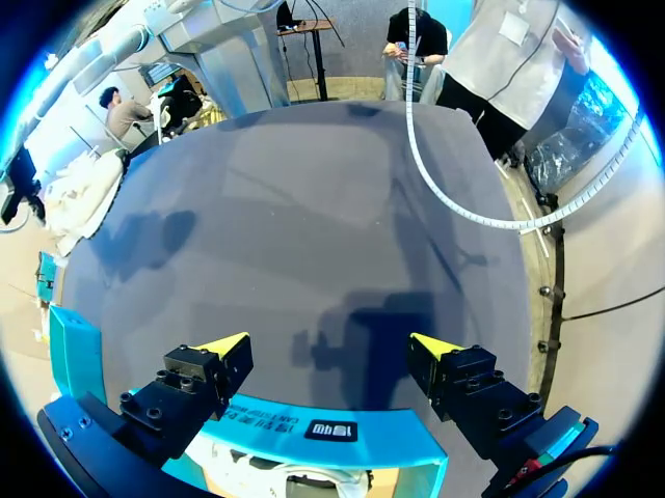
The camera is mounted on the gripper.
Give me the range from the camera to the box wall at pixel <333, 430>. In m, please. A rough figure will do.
0.19 m.
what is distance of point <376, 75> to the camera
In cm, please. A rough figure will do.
Roughly 165 cm.
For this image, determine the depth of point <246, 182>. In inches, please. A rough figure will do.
Roughly 16 in.
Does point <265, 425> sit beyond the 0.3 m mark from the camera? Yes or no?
No
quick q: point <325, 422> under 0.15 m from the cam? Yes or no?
No
